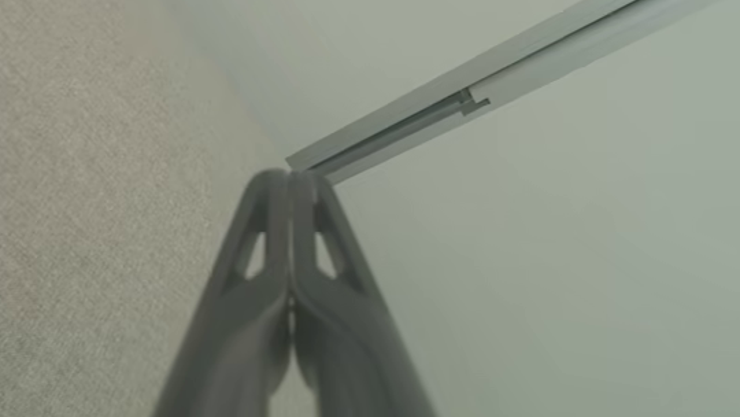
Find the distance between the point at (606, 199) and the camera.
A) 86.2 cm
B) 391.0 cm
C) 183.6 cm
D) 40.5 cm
A)

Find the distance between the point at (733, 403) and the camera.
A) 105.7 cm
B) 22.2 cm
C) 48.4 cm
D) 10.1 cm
A)

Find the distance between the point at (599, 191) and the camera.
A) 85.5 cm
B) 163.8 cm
A)

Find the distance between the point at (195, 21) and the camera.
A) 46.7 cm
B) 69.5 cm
B)

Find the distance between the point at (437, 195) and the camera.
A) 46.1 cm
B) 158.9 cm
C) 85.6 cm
C)

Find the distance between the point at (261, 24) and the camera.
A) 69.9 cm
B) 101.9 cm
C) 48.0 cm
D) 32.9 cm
A)

